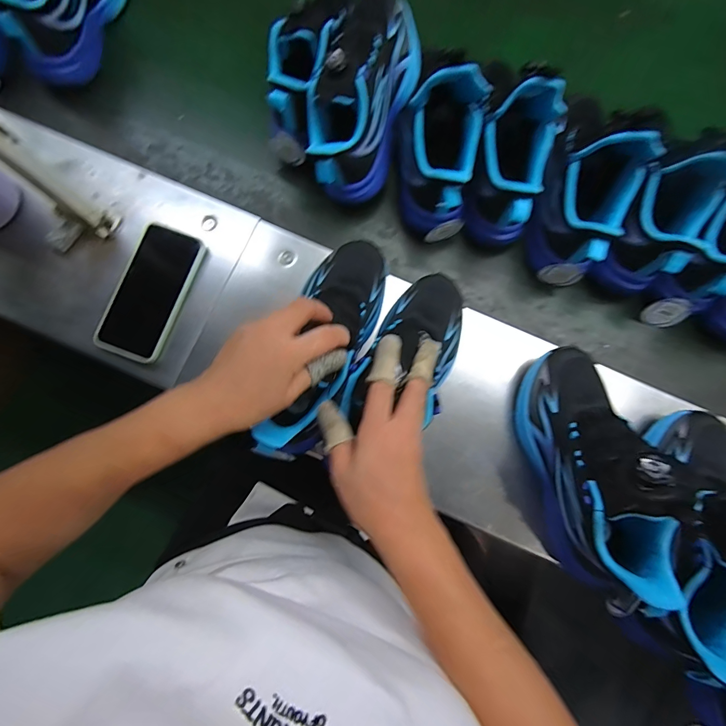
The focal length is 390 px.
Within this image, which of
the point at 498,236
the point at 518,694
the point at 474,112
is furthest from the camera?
the point at 498,236

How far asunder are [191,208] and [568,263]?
46.7cm

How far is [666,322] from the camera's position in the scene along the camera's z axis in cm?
49.3

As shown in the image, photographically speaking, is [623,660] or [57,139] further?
[623,660]

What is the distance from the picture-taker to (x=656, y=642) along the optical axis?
1.250 feet

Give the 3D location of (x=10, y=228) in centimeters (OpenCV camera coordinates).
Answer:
(-44.0, -16.8, 48.0)

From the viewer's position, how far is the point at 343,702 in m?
0.184

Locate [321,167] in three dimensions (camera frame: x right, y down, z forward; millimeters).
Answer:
(-44, -211, 415)

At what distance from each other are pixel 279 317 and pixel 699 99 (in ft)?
2.589

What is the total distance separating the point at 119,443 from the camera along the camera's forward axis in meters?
0.275

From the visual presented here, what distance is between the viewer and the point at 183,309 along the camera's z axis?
1.539 feet

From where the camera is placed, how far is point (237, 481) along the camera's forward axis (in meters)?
0.465

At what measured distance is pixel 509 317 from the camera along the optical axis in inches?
19.43

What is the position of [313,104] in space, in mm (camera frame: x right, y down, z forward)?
(-55, -286, 425)

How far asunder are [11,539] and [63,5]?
2.009ft

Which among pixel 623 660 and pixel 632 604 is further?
pixel 623 660

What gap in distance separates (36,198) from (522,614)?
127.1 centimetres

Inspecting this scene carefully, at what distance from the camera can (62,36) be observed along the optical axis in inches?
18.79

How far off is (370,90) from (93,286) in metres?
0.391

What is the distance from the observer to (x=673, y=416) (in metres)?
0.436

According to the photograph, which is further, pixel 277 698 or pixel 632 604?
pixel 632 604

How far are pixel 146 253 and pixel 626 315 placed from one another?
2.036 feet

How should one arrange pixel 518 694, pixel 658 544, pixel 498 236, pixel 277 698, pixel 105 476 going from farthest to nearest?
pixel 498 236 → pixel 658 544 → pixel 105 476 → pixel 518 694 → pixel 277 698
